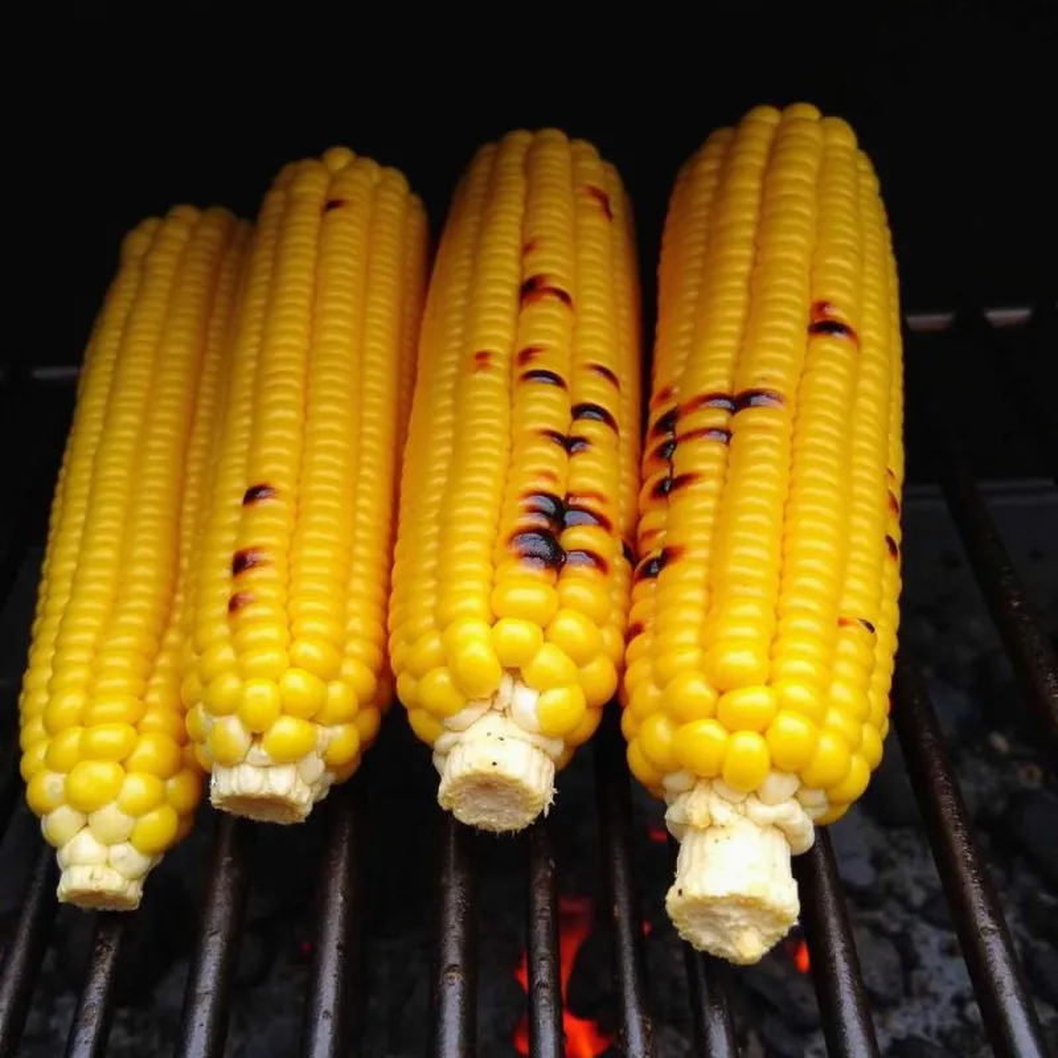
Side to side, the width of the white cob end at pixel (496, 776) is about 25 millimetres.
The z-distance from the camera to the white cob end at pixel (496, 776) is 443 millimetres.
